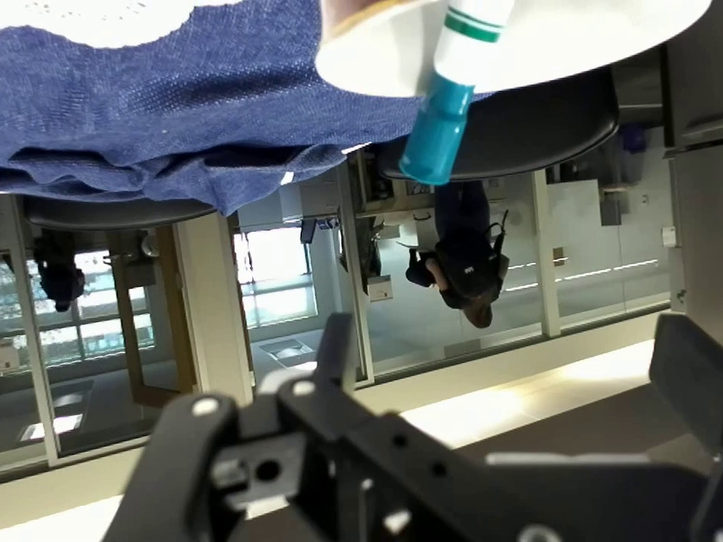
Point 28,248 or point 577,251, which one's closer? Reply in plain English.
Point 28,248, I think.
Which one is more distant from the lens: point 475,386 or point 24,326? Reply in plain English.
My answer is point 475,386.
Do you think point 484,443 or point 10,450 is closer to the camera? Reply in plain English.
Point 484,443 is closer to the camera.
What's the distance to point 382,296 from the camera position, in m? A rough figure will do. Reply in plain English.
4.3 metres.
